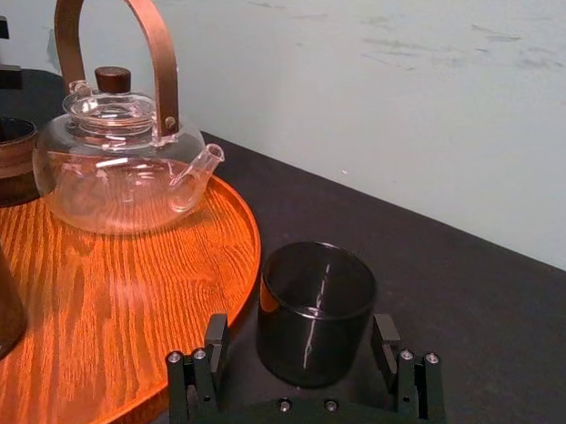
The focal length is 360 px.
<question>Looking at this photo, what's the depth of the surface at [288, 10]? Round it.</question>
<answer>Estimated at 41cm.</answer>
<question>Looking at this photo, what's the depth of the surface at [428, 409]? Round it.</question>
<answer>Estimated at 13cm.</answer>
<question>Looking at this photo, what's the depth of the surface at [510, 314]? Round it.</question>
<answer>Estimated at 28cm.</answer>
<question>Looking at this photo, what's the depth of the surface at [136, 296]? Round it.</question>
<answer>Estimated at 26cm.</answer>
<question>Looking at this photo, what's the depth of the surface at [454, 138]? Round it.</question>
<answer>Estimated at 36cm.</answer>
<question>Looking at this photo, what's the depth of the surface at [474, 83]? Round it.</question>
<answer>Estimated at 33cm.</answer>
